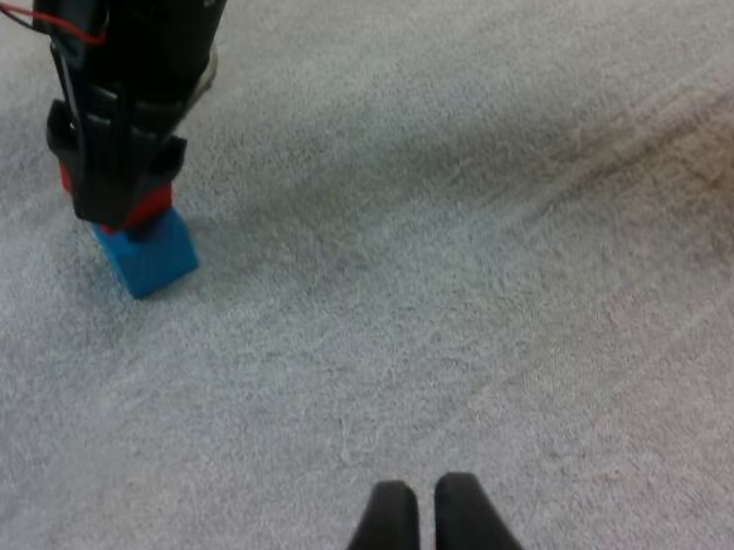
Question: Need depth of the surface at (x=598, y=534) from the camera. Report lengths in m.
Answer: 0.324

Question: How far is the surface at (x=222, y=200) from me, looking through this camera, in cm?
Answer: 45.1

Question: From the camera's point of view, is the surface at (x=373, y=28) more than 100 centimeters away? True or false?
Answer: false

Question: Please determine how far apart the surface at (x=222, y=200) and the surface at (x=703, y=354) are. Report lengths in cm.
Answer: 27.3

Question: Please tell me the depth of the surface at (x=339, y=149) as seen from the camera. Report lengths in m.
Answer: 0.469

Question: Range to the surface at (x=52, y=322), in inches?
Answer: 16.1

